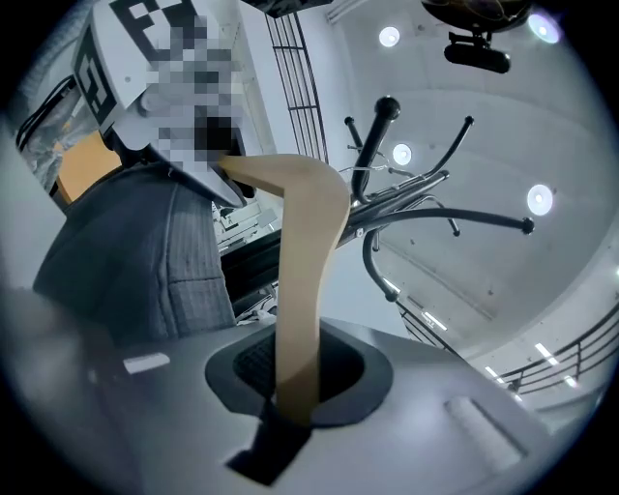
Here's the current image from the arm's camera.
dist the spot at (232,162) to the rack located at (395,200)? 21 cm
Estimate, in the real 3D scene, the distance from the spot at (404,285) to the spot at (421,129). 565 cm
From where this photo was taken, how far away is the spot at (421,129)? 258 cm
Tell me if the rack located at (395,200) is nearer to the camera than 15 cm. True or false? False
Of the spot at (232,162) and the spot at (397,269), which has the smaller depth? The spot at (232,162)
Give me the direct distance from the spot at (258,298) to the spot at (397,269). 557 cm
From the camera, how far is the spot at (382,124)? 9 cm
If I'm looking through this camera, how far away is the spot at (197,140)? 9 cm
